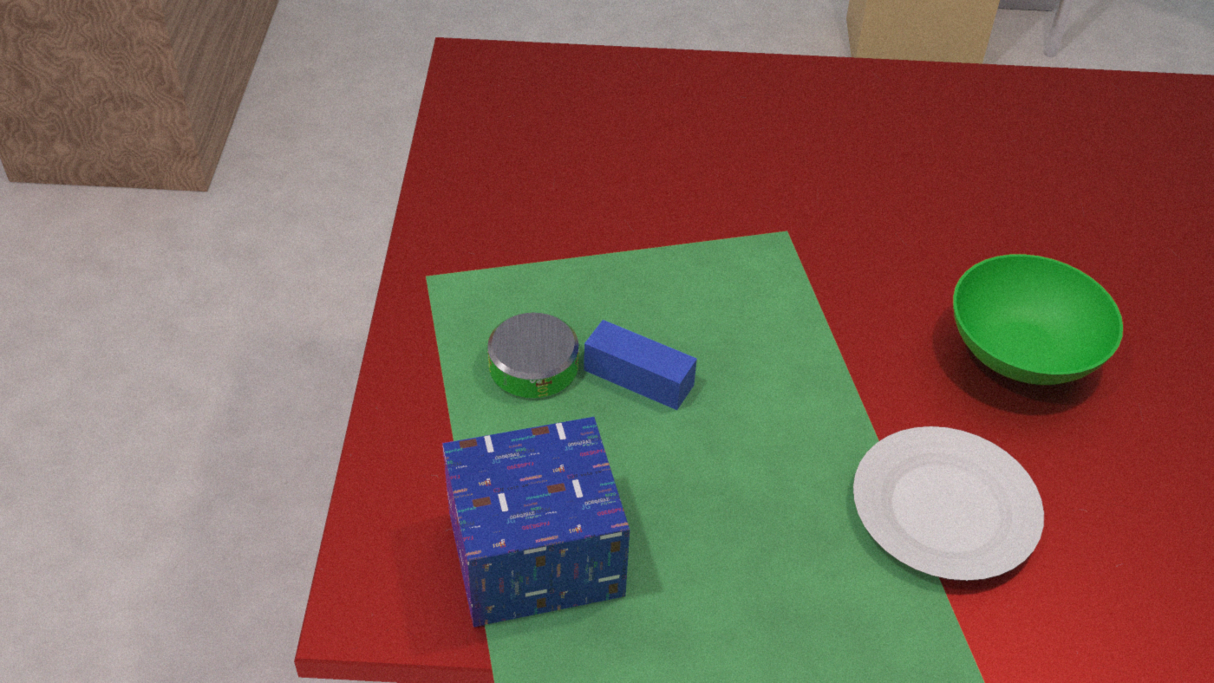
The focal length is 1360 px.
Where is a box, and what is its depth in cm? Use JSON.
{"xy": [536, 520], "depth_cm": 105.8}
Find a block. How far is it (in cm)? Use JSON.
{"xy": [640, 364], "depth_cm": 125.0}
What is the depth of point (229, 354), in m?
2.284
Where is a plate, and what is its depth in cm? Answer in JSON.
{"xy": [949, 503], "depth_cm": 119.4}
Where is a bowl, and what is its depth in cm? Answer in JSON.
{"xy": [1036, 319], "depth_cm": 135.0}
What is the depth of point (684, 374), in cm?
124.3
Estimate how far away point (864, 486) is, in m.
1.191
